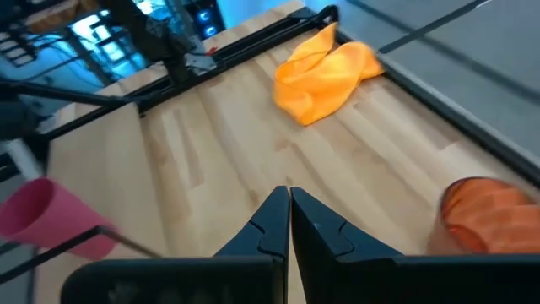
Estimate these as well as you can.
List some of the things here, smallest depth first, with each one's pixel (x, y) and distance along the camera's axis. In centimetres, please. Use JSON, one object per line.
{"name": "orange cloth", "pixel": [485, 215], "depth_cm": 27.3}
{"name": "pink cup", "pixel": [42, 213], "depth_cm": 36.0}
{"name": "orange cloth", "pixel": [315, 82], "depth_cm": 54.8}

